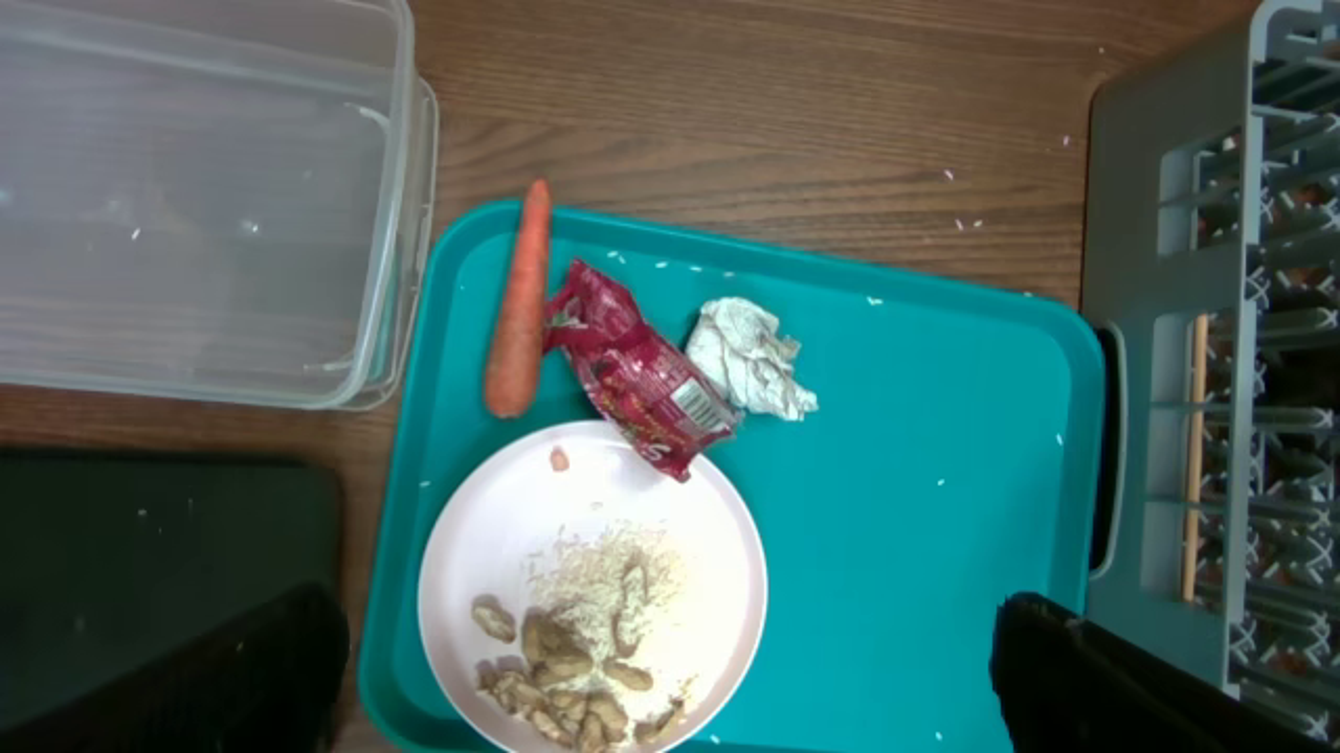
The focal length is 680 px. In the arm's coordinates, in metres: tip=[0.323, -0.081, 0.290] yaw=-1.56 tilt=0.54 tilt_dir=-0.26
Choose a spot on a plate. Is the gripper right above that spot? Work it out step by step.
Plate: at (524, 505)
Going straight down, the gripper lands at: (585, 470)
Gap right in the image ≈ -0.033 m
Gap up in the image ≈ -0.020 m
Image right, in the arm's axes = (cos(yaw), sin(yaw)) = (cos(-1.56), sin(-1.56)) = (0.011, -1.000)
Image up, in the arm's axes = (-sin(yaw), cos(yaw)) = (1.000, 0.011)
Move = gap right × image right + gap up × image up = -0.033 × (0.011, -1.000) + (-0.020) × (1.000, 0.011) = (-0.020, 0.033) m
Goal = tip + move = (0.323, -0.081) + (-0.020, 0.033) = (0.303, -0.048) m
Distance to move = √((-0.020)² + 0.033²) = 0.039 m
Lined up (within 0.02 m)? 0.039 ≥ 0.02, so no
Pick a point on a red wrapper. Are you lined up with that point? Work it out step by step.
Red wrapper: at (650, 388)
Going straight down, the gripper lands at: (585, 470)
Gap right in the image ≈ 0.033 m
Gap up in the image ≈ 0.046 m
Image right, in the arm's axes = (cos(yaw), sin(yaw)) = (cos(-1.56), sin(-1.56)) = (0.011, -1.000)
Image up, in the arm's axes = (-sin(yaw), cos(yaw)) = (1.000, 0.011)
Move = gap right × image right + gap up × image up = 0.033 × (0.011, -1.000) + 0.046 × (1.000, 0.011) = (0.046, -0.032) m
Goal = tip + move = (0.323, -0.081) + (0.046, -0.032) = (0.369, -0.113) m
Distance to move = √(0.046² + (-0.032)²) = 0.056 m
Lined up (within 0.02 m)? 0.056 ≥ 0.02, so no
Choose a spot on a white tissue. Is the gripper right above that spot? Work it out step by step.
White tissue: at (742, 356)
Going straight down, the gripper lands at: (585, 470)
Gap right in the image ≈ 0.080 m
Gap up in the image ≈ 0.063 m
Image right, in the arm's axes = (cos(yaw), sin(yaw)) = (cos(-1.56), sin(-1.56)) = (0.011, -1.000)
Image up, in the arm's axes = (-sin(yaw), cos(yaw)) = (1.000, 0.011)
Move = gap right × image right + gap up × image up = 0.080 × (0.011, -1.000) + 0.063 × (1.000, 0.011) = (0.064, -0.079) m
Goal = tip + move = (0.323, -0.081) + (0.064, -0.079) = (0.387, -0.160) m
Distance to move = √(0.064² + (-0.079)²) = 0.102 m
Lined up (within 0.02 m)? 0.102 ≥ 0.02, so no
